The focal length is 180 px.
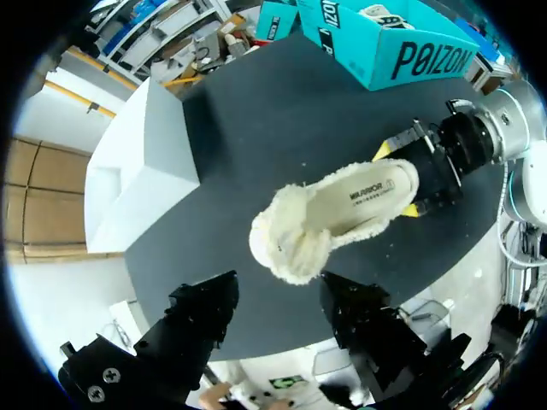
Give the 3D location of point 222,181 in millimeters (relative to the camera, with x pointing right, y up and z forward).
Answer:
(-104, 53, 323)

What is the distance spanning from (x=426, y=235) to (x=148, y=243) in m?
0.595

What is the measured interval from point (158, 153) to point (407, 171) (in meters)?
0.385

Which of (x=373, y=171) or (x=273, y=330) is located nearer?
(x=373, y=171)

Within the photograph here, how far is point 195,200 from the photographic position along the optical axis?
0.335 metres

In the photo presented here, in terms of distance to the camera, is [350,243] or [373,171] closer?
[373,171]

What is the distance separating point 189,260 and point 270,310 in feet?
0.619

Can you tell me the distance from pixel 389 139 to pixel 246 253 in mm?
291

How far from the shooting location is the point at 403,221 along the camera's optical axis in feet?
0.777

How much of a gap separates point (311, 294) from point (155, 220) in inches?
14.82

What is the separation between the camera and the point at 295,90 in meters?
0.305

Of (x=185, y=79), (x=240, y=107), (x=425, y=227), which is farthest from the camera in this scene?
(x=185, y=79)

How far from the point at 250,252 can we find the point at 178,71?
2.302 meters

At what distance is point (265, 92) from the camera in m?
0.322

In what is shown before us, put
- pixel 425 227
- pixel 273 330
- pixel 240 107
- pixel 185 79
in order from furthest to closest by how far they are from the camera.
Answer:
1. pixel 185 79
2. pixel 240 107
3. pixel 273 330
4. pixel 425 227

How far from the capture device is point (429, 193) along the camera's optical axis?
22.6 centimetres

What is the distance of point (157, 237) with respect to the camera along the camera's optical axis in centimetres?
35.7

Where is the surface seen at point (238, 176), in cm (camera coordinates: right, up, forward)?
(-7.1, 6.0, 31.5)

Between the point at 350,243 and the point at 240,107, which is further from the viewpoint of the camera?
the point at 240,107

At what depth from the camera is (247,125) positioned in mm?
323

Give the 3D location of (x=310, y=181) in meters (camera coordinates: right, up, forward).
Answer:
(0.051, 0.045, 0.282)

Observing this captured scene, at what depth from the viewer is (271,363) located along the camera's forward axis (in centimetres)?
95.8

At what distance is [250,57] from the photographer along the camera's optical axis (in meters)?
0.347
